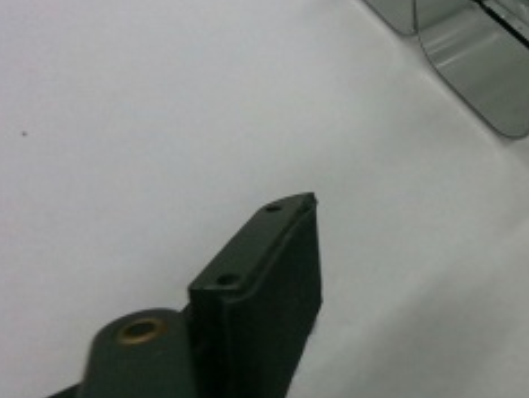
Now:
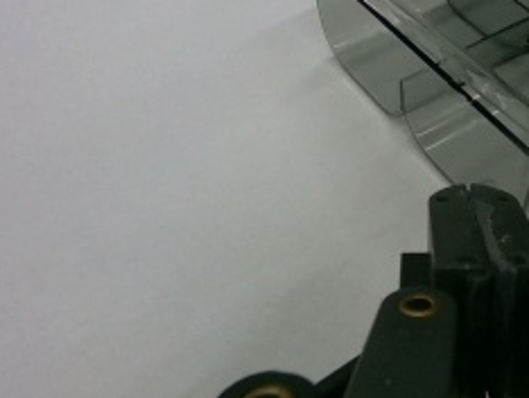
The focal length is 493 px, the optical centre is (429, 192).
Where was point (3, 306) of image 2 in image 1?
[65, 308]
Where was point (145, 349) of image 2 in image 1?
hidden
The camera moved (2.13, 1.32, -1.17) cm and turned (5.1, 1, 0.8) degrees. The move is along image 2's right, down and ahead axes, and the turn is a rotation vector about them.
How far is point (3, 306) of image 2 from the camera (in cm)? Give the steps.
Same point in image 1: (65, 308)
Lens distortion: small
Corrected for the turn = (65, 308) rotated by (-5.1, -1, -0.8) degrees = (44, 363)
Parallax in y = 363 - 306 = 57 px
Pixels from centre = 363 - 192 = 171 px
Depth = (focal length * move down - pixels from centre * move ahead) / parallax = (493 * 1.32 - 171 * (-1.17)) / 57 = (650.76 - (-200.07)) / 57 = 850.83 / 57 = 14.9 cm
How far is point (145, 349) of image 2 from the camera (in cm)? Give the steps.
Same point in image 1: hidden, so can't triangulate
Depth by eye: about 13.9 cm
